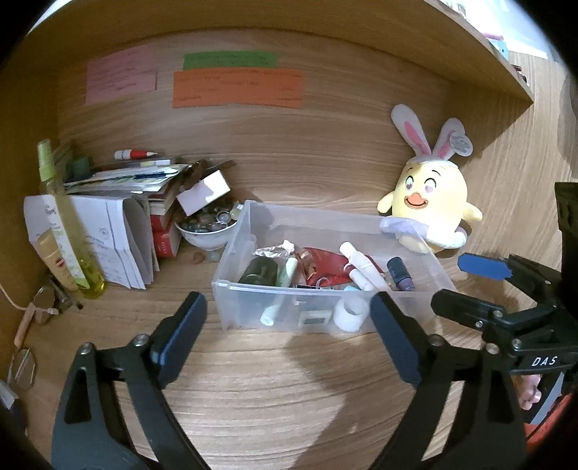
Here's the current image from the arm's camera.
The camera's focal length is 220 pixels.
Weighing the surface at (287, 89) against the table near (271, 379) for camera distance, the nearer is the table near (271, 379).
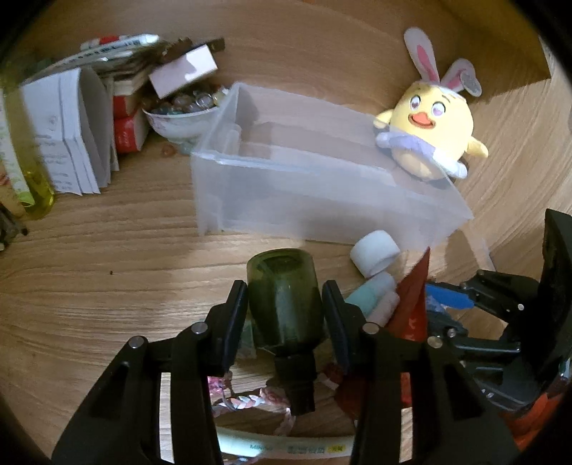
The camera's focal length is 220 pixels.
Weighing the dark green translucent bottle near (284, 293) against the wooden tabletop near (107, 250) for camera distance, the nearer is the dark green translucent bottle.
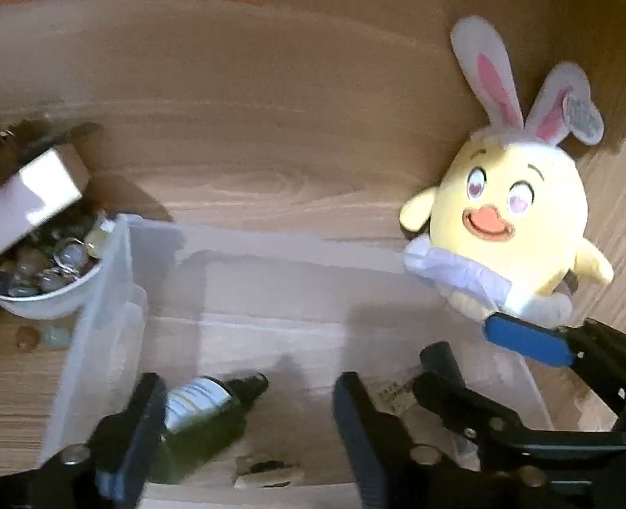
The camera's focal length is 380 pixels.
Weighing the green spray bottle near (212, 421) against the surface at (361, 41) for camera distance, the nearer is the green spray bottle near (212, 421).
